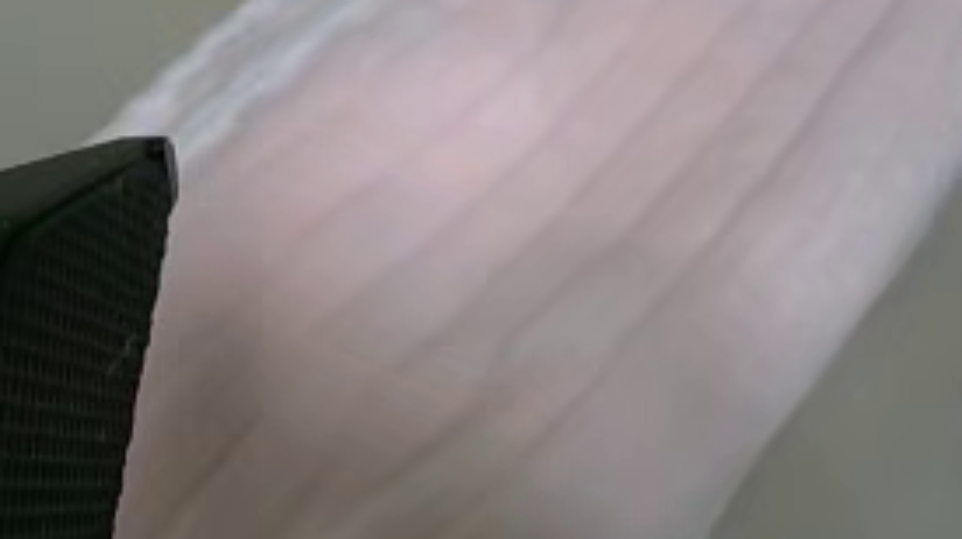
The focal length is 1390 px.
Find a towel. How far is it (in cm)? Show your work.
Position in the image: (568, 155)
Opposite edges: (252, 5), (804, 394)
Size in the image = sqrt((804 - 252)^2 + (394 - 5)^2) = 675 px
Actual size ≈ 11.2 cm
Depth = focal length * actual size / size in the image = 1390 * 11.2 / 675 = 23.1 cm
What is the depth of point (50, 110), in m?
0.223
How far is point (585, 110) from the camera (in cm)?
23.3
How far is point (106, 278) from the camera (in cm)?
9.1
